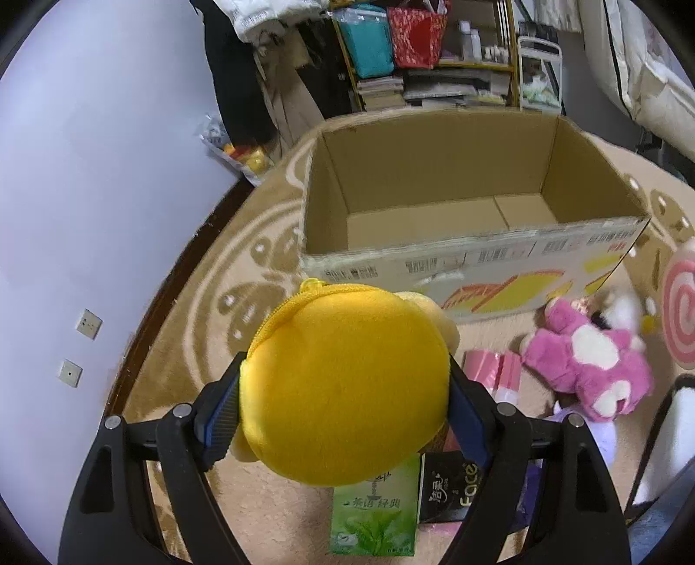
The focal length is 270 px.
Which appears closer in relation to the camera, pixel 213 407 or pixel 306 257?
pixel 213 407

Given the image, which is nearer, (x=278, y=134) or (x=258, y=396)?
(x=258, y=396)

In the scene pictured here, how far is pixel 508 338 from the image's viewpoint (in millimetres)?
185

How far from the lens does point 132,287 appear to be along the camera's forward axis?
0.792 meters

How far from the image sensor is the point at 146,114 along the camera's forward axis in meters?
0.640

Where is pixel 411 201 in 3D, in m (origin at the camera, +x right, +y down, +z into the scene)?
(0.072, -0.087, 0.270)

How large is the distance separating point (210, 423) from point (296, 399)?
1.16 inches

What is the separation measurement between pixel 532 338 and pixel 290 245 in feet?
0.881

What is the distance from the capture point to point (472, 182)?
24.5 cm

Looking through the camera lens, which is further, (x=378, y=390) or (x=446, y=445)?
(x=446, y=445)

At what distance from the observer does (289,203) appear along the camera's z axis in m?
0.368

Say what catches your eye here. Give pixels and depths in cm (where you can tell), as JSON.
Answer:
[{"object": "shelf", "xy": [474, 65]}, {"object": "cardboard box", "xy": [474, 217], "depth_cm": 25.1}, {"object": "yellow plush", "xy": [343, 387], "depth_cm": 8.2}, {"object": "rug", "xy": [243, 287], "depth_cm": 29.3}, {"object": "plush toy", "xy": [587, 365]}, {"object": "wall", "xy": [87, 174]}]

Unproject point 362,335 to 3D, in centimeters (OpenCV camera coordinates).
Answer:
(0.6, 1.7, 8.8)

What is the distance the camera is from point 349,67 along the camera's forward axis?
0.820 metres

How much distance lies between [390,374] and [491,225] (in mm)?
227

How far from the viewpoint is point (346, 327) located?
90 mm

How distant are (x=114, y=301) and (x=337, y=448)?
1.062 meters

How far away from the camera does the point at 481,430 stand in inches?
2.49
